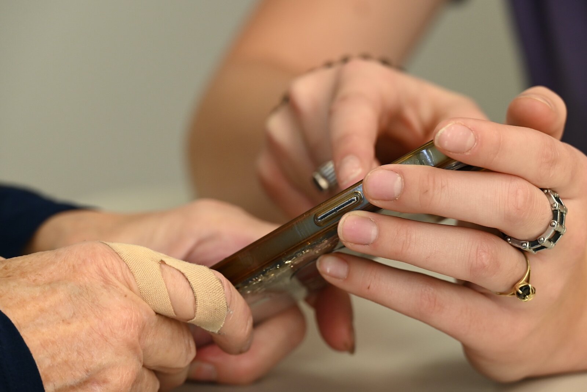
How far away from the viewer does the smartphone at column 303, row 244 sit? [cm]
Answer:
34.3 cm
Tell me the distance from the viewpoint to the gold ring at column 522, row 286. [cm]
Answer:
36.1 cm
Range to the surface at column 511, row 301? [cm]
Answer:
37.5 cm
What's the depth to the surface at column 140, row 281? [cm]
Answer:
35.2 cm
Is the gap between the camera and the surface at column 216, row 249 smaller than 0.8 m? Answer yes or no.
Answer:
yes
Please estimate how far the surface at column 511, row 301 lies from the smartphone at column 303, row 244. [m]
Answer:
0.102 m
